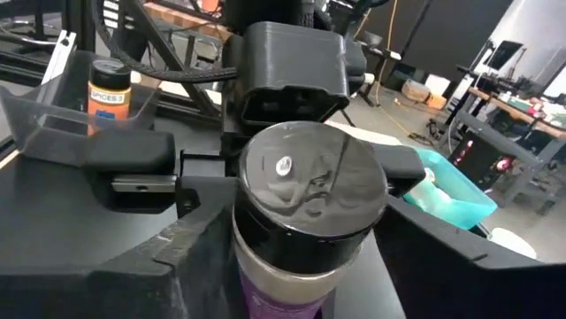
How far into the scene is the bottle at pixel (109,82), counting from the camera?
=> about 13.4 inches
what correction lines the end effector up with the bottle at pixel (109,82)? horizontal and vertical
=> 8.5 inches left, 0.7 inches up
